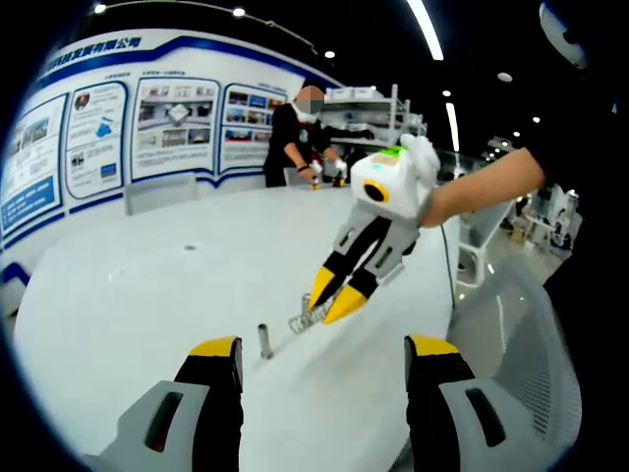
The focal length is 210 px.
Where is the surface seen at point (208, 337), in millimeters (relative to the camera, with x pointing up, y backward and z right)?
(-141, -249, -162)

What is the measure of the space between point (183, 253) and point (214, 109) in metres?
2.08

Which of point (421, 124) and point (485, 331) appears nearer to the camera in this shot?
point (485, 331)

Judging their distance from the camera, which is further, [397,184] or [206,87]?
[206,87]

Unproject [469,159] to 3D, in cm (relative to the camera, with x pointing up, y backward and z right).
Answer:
(211.5, -409.2, 388.9)

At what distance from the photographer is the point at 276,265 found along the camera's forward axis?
0.46 metres

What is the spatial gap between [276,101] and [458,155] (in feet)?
15.25

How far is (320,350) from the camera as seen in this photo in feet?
0.85

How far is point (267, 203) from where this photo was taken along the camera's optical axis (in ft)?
3.24

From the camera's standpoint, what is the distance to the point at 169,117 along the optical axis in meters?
1.37

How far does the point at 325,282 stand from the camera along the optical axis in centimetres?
21.3

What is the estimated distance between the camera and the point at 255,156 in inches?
93.44

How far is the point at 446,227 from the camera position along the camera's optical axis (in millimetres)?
917

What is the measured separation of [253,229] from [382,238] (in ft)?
1.70

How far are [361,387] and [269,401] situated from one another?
111 millimetres

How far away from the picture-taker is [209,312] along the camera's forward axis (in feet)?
0.97

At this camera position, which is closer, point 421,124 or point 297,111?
point 297,111

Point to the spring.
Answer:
(308,316)
